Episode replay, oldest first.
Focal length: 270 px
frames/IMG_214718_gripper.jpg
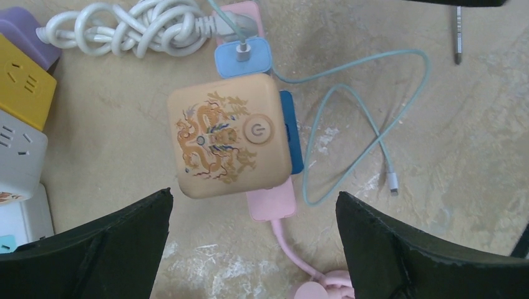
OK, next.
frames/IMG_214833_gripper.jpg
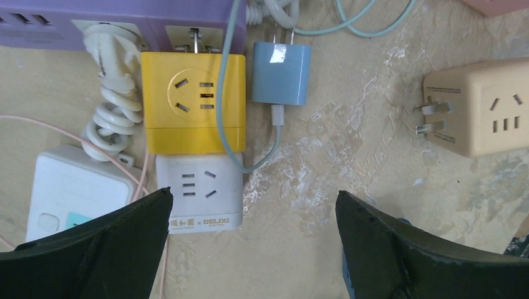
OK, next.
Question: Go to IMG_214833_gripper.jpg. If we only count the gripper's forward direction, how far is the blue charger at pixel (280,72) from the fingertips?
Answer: 8.7 cm

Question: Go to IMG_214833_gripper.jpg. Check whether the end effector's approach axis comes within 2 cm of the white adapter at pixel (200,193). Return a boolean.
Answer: false

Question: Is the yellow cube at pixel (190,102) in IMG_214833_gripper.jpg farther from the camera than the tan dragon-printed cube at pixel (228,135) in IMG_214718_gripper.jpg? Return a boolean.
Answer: true

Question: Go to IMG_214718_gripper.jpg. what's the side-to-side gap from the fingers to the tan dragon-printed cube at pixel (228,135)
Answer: left by 1.1 cm

